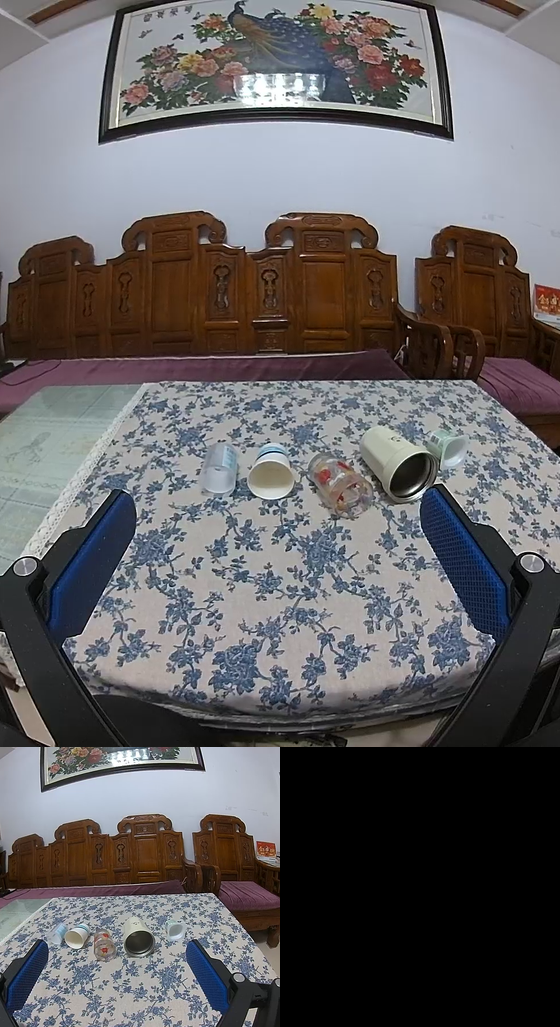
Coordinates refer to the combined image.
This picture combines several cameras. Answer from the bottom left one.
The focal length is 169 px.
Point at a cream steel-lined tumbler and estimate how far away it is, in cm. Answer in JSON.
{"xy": [137, 937], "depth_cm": 50.2}
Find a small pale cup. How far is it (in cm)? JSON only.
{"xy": [175, 930], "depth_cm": 52.8}
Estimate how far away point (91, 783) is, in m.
1.48
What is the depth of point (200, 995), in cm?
30.7
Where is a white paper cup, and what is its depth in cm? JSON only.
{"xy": [76, 936], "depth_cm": 53.5}
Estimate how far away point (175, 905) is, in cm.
78.4
